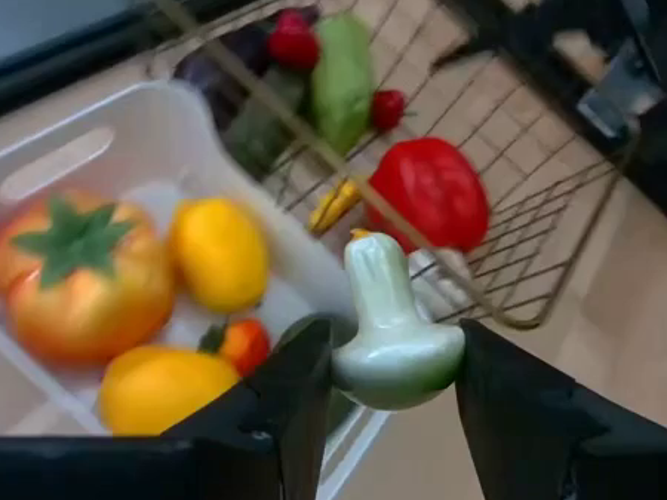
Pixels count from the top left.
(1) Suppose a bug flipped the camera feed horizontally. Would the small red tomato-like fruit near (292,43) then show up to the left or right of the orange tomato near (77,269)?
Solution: left
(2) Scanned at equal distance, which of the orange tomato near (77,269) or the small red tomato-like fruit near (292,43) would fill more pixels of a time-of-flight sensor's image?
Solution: the orange tomato
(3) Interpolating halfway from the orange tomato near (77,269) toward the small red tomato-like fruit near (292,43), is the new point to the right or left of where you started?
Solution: right
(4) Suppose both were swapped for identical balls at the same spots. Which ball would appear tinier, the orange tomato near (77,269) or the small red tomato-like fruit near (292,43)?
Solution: the small red tomato-like fruit
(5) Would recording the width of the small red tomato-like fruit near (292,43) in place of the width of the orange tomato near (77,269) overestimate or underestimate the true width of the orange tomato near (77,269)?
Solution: underestimate
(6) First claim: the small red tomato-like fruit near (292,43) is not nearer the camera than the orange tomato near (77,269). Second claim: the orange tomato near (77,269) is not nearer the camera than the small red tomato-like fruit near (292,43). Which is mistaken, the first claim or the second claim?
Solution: the second claim
